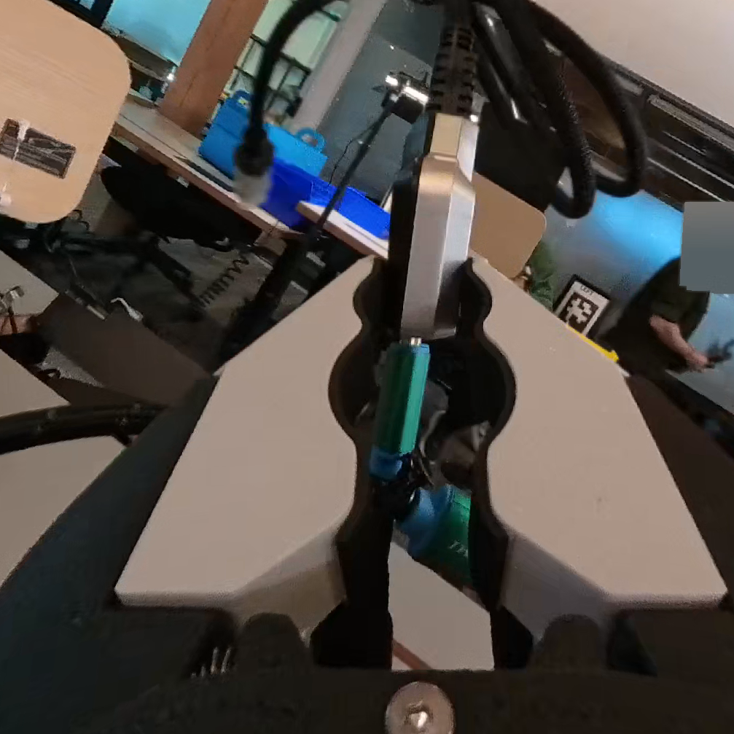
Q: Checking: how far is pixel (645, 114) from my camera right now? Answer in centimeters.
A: 350.9 centimeters
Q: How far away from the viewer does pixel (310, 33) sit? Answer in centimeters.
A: 419.1 centimeters
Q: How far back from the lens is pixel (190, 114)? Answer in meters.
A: 2.983 meters
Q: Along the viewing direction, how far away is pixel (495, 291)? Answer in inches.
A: 4.5 inches
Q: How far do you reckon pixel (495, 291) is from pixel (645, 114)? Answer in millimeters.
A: 4198 millimeters
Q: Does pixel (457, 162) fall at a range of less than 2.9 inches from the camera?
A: No
